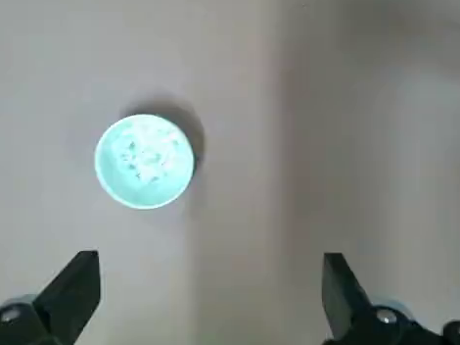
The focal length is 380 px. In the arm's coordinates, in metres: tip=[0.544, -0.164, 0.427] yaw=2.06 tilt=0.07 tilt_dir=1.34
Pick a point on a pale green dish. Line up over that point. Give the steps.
Pale green dish: pixel (144, 154)
Spot straight below the gripper: (218, 119)
Gap right in the picture ≈ -0.111 m
Gap up in the picture ≈ -0.049 m
Picture right, in the arm's axes = (cos(yaw), sin(yaw)) = (cos(2.06), sin(2.06)) = (-0.470, 0.883)
Picture up, in the arm's axes = (-sin(yaw), cos(yaw)) = (-0.883, -0.470)
Move = gap right × picture right + gap up × picture up = -0.111 × (-0.470, 0.883) + (-0.049) × (-0.883, -0.470) = (0.095, -0.075) m
Goal = tip + move = (0.544, -0.164) + (0.095, -0.075) = (0.639, -0.239) m
Length of the move = √(0.095² + (-0.075)²) = 0.121 m
Lined up already (within 0.02 m)? 0.121 ≥ 0.02, so no
